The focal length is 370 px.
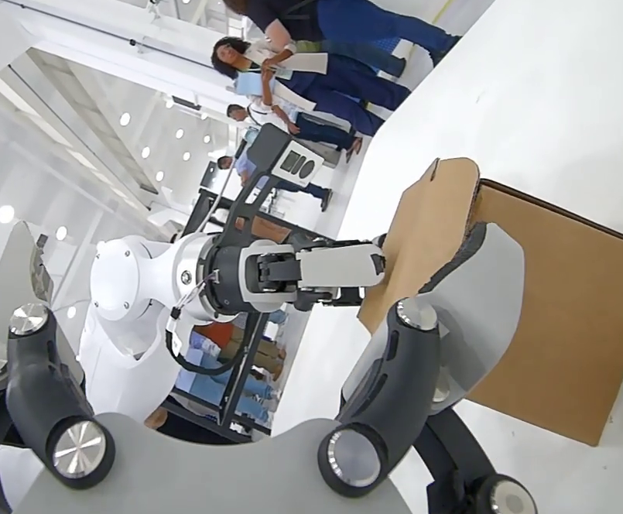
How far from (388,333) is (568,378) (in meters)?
0.127

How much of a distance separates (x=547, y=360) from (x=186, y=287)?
0.225 meters

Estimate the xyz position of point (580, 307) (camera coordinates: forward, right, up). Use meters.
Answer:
(0.172, 0.106, -0.020)

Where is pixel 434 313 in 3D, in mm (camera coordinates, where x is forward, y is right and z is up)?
(87, 24, -12)

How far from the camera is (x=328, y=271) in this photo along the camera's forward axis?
0.209 metres

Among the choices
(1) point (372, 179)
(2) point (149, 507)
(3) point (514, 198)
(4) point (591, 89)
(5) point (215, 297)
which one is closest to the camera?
(2) point (149, 507)

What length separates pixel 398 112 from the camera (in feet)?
2.111

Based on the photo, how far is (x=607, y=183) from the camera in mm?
209

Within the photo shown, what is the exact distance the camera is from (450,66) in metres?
0.469

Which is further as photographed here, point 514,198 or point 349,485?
point 514,198

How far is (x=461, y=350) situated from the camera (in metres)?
0.089

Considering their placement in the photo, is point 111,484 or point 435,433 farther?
point 435,433

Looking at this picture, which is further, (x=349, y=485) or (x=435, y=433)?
(x=435, y=433)

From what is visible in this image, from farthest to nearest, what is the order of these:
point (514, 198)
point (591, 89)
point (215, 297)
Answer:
point (215, 297)
point (591, 89)
point (514, 198)

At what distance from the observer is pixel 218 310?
29.6 centimetres

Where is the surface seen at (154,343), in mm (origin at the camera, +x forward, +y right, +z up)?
(321, -142, -79)

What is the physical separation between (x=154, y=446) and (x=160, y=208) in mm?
5138

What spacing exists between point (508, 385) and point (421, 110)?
0.448m

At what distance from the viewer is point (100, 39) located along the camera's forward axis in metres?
2.207

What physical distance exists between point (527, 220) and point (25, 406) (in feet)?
0.587

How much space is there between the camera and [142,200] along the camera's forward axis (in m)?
4.662

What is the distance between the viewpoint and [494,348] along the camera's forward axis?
0.293 feet

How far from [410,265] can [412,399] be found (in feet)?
0.367
